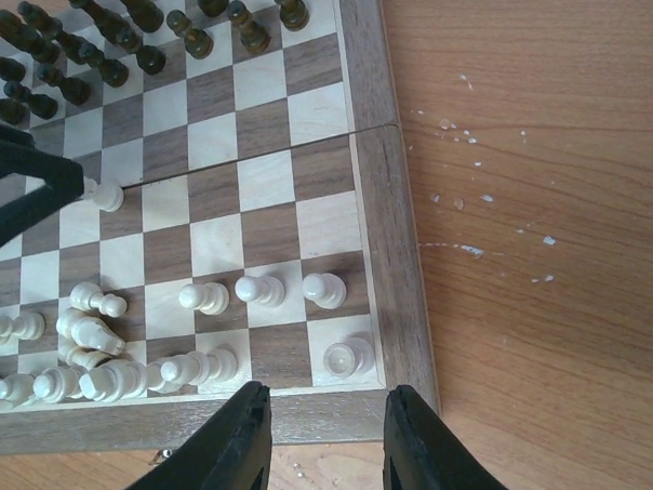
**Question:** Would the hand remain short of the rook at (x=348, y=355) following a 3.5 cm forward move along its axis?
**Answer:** Yes

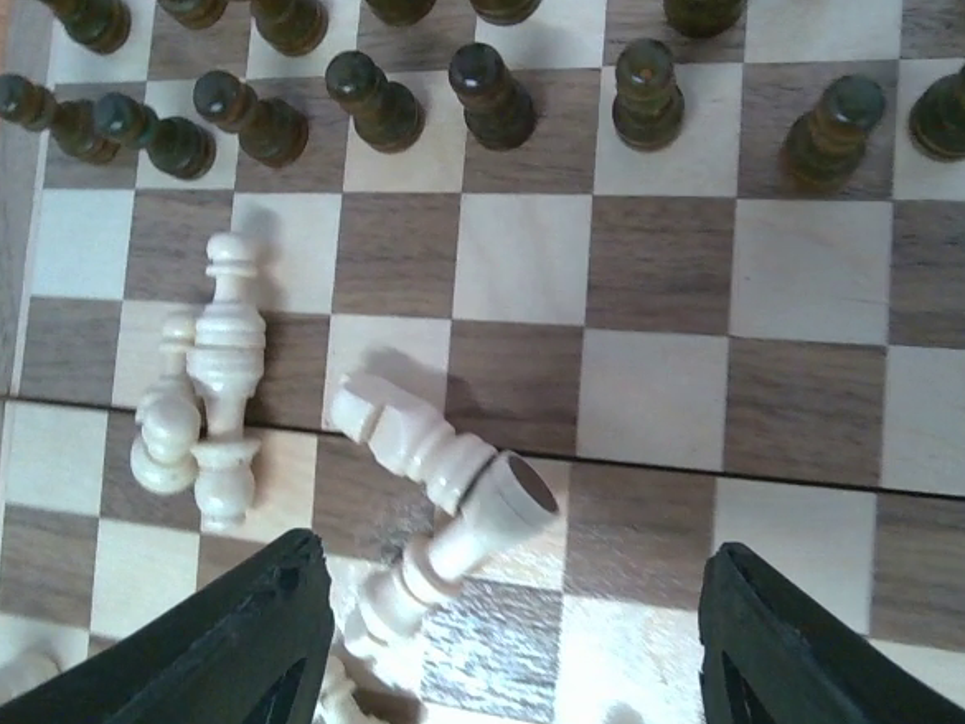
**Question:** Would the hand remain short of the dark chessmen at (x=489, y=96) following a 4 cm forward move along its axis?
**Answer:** Yes

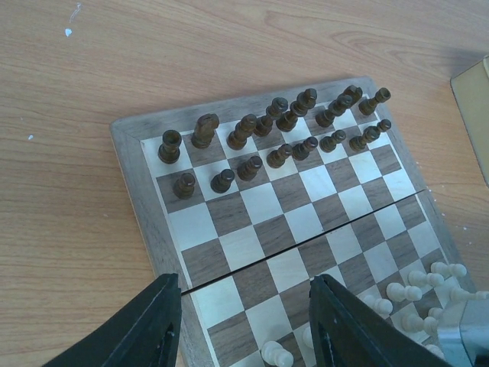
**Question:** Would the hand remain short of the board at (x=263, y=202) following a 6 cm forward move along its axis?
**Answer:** Yes

